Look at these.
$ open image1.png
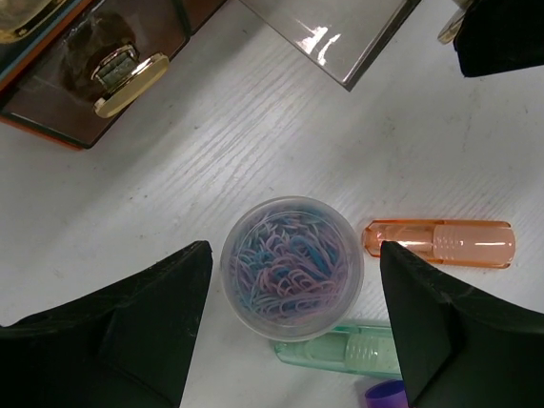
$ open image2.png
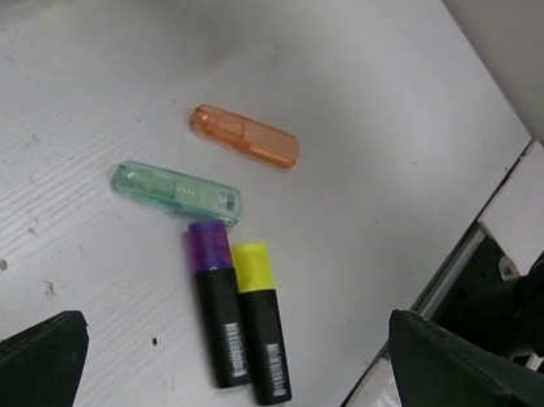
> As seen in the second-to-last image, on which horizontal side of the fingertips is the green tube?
Right
